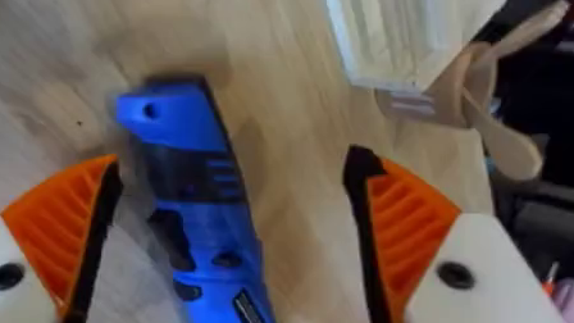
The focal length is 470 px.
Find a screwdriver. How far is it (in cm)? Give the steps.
Pixel: (194, 233)
Opposite edges: (169, 253), (252, 227)
Size in pixels = √((252 - 169)² + (253 - 227)²) = 87 px
Real size ≈ 4.4 cm
Depth = focal length · real size / size in pixels = 470 · 4.4 / 87 = 23.8 cm
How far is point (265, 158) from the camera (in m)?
0.31
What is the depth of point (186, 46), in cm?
24.9
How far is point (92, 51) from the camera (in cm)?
21.5
